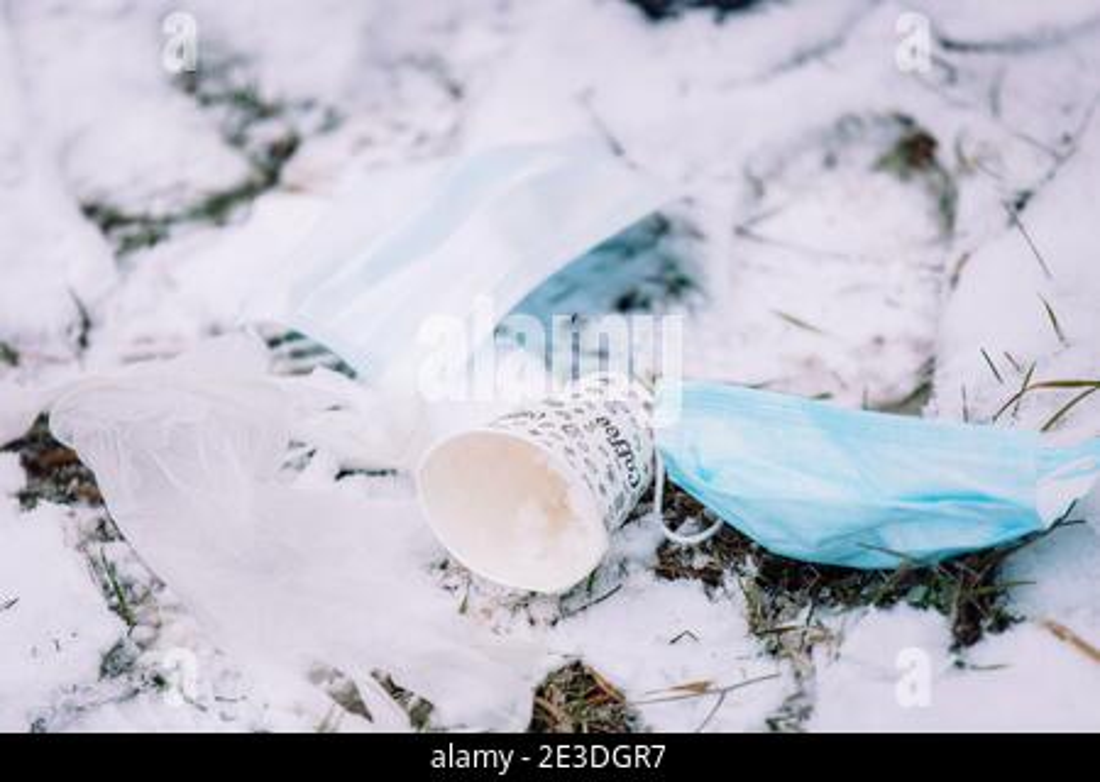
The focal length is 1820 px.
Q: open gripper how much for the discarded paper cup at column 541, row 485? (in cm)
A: 8.7 cm.
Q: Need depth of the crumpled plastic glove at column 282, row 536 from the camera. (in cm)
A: 64.0 cm.
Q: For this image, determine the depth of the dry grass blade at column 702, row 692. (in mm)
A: 596 mm.
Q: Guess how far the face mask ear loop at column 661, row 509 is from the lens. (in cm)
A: 65.8 cm.
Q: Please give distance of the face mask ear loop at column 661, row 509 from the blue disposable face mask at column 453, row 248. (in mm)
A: 157 mm.
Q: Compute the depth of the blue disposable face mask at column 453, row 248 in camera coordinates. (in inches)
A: 29.4 in.
